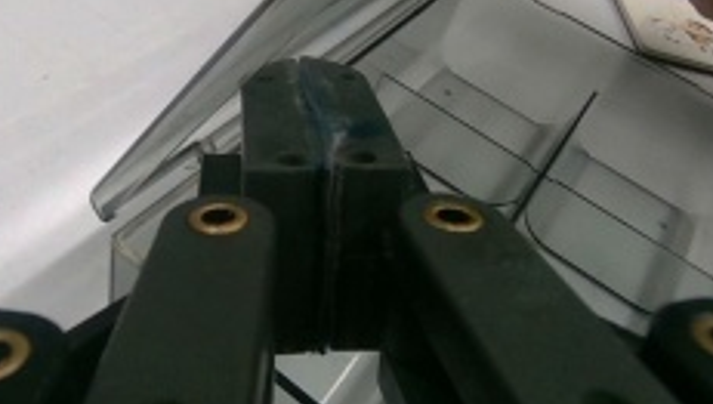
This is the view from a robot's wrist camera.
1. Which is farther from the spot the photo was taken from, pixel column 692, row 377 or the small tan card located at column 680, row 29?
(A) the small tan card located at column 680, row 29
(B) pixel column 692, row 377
(A) the small tan card located at column 680, row 29
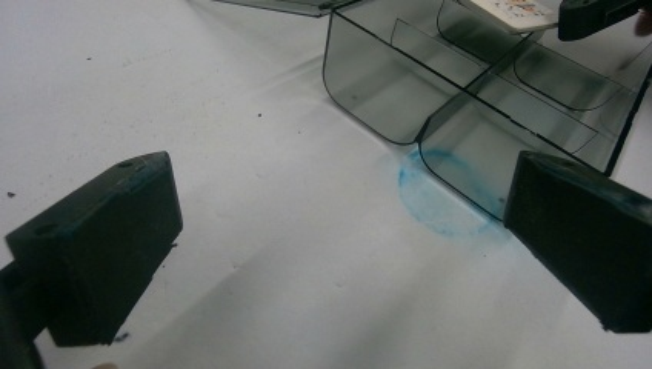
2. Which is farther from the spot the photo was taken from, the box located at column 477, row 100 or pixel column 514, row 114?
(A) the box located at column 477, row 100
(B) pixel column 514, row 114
(B) pixel column 514, row 114
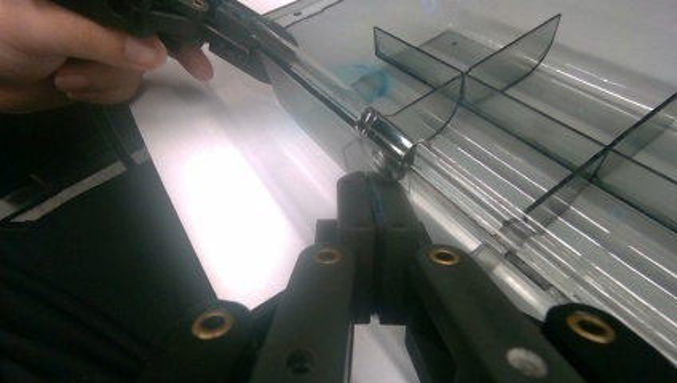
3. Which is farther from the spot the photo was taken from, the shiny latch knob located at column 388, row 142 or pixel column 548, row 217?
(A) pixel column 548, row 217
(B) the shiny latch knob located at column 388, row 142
(A) pixel column 548, row 217
